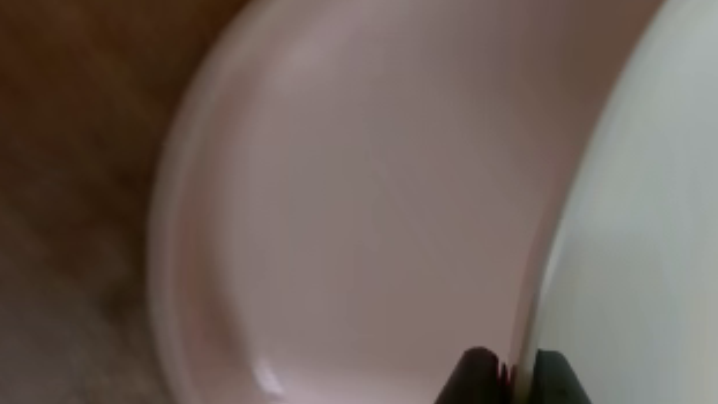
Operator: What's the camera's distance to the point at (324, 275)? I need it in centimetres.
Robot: I'd say 21.6 centimetres.
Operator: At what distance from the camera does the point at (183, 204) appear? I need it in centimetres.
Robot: Approximately 20.9 centimetres.
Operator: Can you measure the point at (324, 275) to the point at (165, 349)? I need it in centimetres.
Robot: About 4.4 centimetres.
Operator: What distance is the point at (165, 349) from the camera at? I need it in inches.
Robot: The camera is 8.5 inches from the point at (165, 349).
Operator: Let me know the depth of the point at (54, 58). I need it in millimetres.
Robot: 213 millimetres, roughly.
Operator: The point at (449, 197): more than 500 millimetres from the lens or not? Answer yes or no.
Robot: No.
